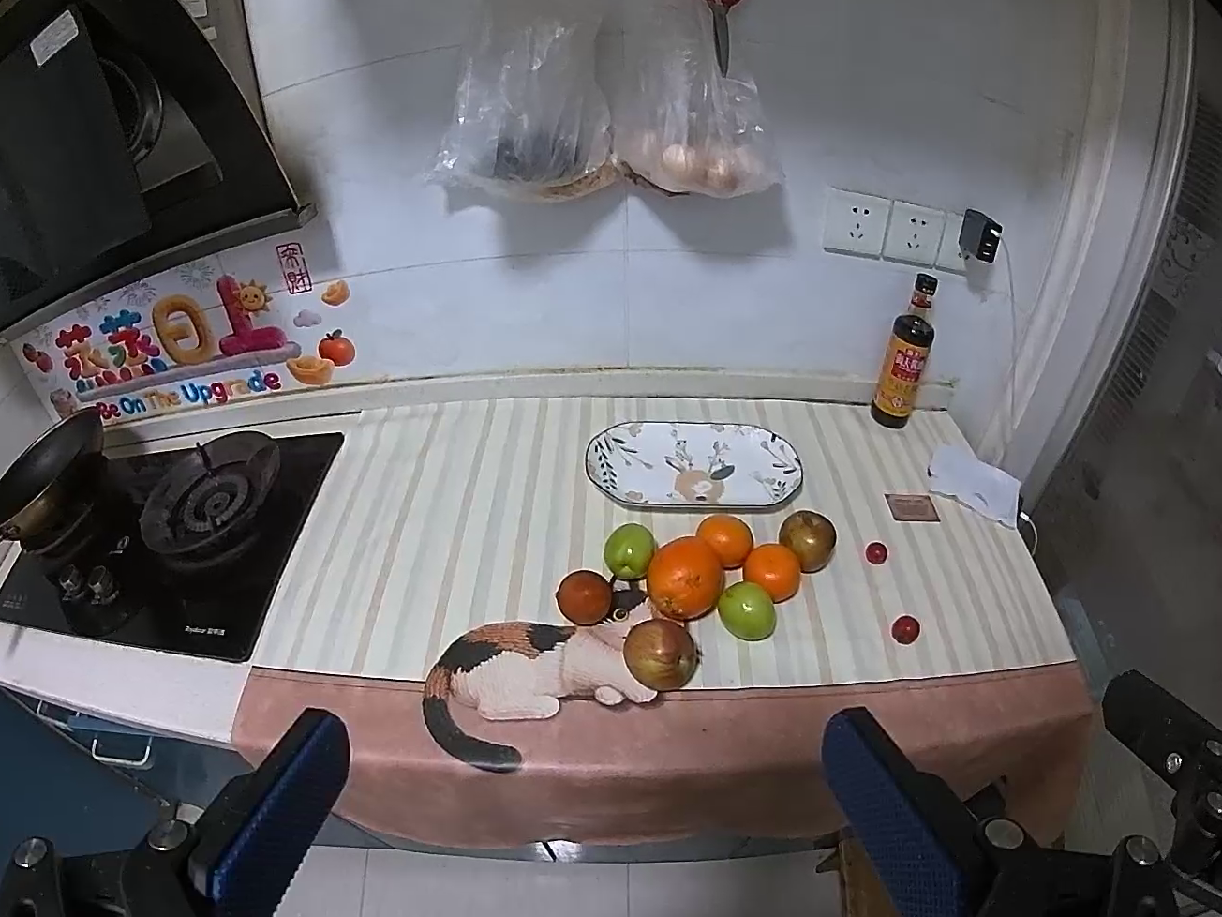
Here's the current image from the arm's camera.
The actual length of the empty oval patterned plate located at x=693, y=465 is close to 11.2 inches.
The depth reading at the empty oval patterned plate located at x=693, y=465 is 28.7 inches.
